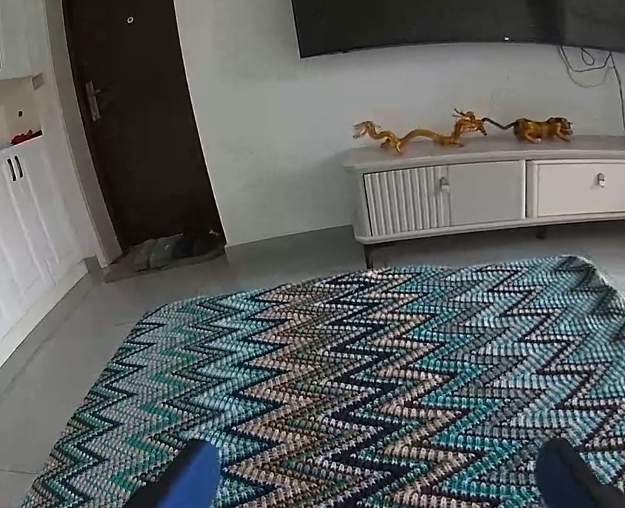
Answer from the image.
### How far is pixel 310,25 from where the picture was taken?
139 centimetres.

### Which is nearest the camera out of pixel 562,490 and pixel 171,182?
Pixel 562,490.

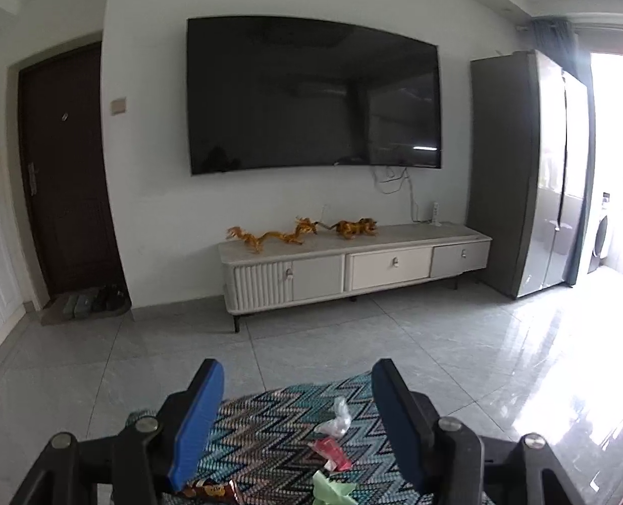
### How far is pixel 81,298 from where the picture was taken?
175 centimetres.

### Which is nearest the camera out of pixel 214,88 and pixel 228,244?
Pixel 214,88.

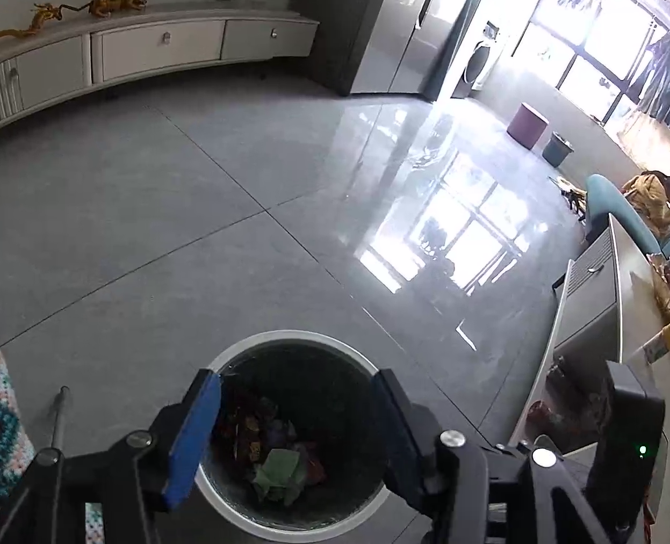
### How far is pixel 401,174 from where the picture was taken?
127 centimetres.

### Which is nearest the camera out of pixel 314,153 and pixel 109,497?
Pixel 109,497.

